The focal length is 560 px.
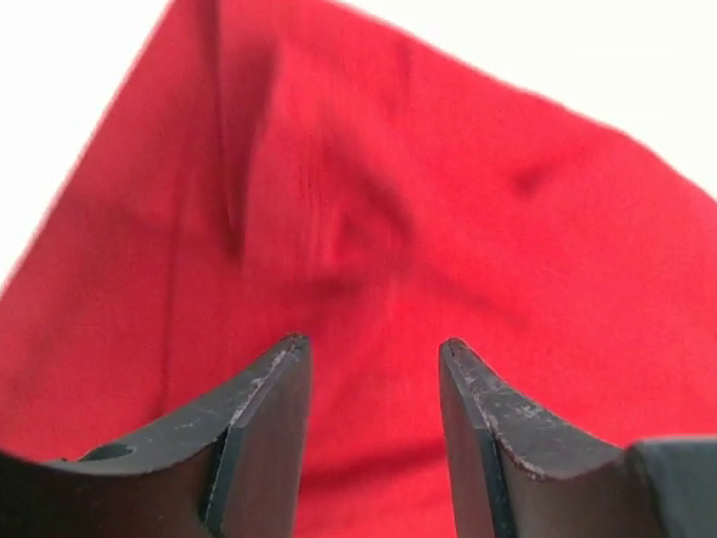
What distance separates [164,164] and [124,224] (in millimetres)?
24

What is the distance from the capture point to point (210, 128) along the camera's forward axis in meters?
0.195

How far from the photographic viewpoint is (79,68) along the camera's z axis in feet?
0.596

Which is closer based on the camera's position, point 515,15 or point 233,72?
point 233,72

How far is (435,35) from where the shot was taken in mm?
221

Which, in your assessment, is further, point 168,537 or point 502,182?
point 502,182

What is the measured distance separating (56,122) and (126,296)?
5.8cm

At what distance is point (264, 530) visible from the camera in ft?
0.347

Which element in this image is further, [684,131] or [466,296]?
[684,131]

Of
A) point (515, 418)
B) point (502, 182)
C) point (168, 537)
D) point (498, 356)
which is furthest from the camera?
point (498, 356)

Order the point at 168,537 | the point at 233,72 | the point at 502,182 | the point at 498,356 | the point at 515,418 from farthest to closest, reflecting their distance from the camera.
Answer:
the point at 498,356 → the point at 502,182 → the point at 233,72 → the point at 515,418 → the point at 168,537

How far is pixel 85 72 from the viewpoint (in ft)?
0.599

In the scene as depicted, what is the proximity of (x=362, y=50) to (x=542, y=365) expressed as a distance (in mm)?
162

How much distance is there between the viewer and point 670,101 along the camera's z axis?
0.269 meters

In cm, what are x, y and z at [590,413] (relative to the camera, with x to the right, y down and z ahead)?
(11.9, 7.5, 27.8)

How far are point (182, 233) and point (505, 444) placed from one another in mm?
150

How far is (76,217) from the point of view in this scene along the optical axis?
0.187 m

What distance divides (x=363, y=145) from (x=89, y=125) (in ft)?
0.289

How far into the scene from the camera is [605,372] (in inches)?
10.82

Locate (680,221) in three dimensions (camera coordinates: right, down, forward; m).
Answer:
(0.159, -0.024, 0.266)

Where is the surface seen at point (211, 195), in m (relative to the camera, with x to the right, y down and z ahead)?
(-0.050, -0.025, 0.197)

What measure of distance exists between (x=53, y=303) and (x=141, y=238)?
34 millimetres

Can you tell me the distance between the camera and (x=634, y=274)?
0.261 meters
